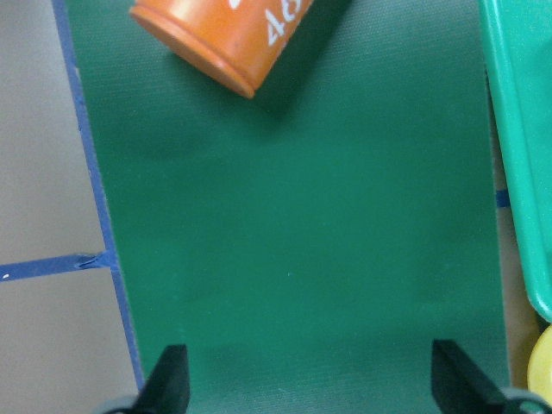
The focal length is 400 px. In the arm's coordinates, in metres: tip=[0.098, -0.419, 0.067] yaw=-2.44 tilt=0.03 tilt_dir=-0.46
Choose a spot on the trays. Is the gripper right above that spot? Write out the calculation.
Trays: pixel (530, 155)
Going straight down, the gripper lands at: (307, 351)
Offset right in the picture ~ 0.122 m
Offset up in the picture ~ 0.078 m
Picture right, in the arm's axes = (cos(yaw), sin(yaw)) = (cos(-2.44), sin(-2.44)) = (-0.764, -0.645)
Picture up, in the arm's axes = (-sin(yaw), cos(yaw)) = (0.645, -0.764)
Move = offset right * picture right + offset up * picture up = 0.122 * (-0.764, -0.645) + 0.078 * (0.645, -0.764) = (-0.043, -0.138) m
Goal = tip + move = (0.098, -0.419) + (-0.043, -0.138) = (0.055, -0.557) m
Distance to move = sqrt((-0.043)**2 + (-0.138)**2) = 0.145 m
Lined up (within 0.02 m)? 0.145 >= 0.02, so no
